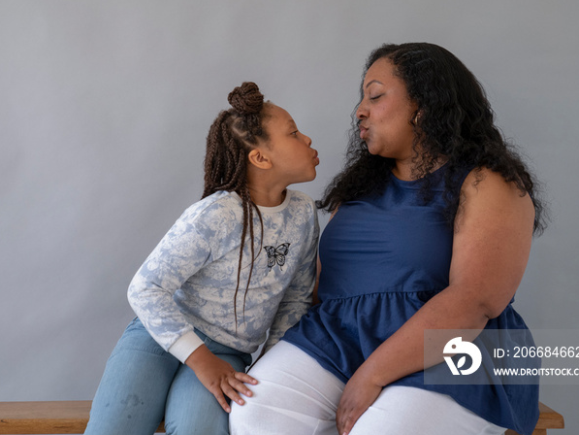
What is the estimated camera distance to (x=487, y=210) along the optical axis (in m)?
1.53

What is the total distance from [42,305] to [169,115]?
35.2 inches

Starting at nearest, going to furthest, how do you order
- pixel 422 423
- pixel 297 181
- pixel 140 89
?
pixel 422 423 < pixel 297 181 < pixel 140 89

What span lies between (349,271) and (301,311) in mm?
235

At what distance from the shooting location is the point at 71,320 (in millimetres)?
2363

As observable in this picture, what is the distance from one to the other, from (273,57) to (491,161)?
3.50ft

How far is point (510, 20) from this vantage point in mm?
2388

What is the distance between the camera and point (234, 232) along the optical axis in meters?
1.63

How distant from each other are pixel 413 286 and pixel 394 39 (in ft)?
3.90

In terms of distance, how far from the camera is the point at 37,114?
2307 mm

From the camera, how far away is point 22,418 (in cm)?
169

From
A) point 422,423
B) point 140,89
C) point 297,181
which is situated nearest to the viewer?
point 422,423

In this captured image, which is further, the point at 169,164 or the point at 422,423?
the point at 169,164

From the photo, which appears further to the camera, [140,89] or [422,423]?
[140,89]

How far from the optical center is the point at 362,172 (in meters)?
1.91

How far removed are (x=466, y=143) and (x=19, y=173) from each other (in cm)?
164

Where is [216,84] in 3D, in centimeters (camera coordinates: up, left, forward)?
(52, 28, 237)

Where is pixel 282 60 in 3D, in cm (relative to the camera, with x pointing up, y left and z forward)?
(61, 3, 237)

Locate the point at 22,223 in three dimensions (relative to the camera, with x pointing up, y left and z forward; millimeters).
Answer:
(-24, 1032, 2325)

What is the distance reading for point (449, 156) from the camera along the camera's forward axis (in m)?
1.70

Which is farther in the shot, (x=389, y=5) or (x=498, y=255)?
(x=389, y=5)

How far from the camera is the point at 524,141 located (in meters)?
2.40

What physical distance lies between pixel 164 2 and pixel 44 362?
148cm
